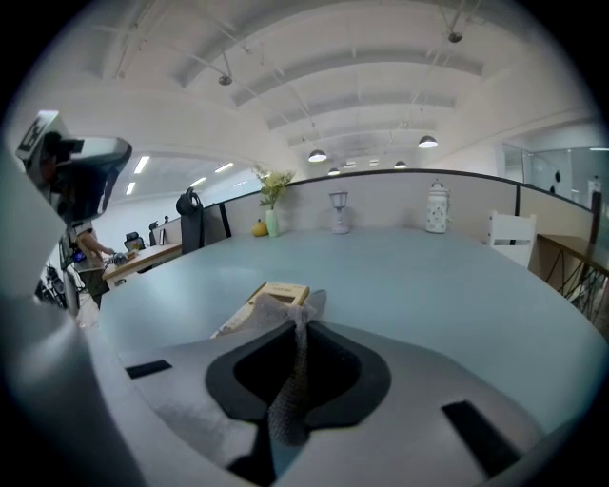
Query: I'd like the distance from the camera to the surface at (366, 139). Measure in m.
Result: 4.27
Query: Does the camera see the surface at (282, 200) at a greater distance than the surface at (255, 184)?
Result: no
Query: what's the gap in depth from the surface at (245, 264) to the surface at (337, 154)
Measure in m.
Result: 4.83
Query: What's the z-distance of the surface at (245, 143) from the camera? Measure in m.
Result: 2.96
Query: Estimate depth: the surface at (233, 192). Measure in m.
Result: 5.22
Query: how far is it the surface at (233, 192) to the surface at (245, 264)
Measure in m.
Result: 5.98
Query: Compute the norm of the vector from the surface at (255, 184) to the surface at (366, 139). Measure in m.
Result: 4.45
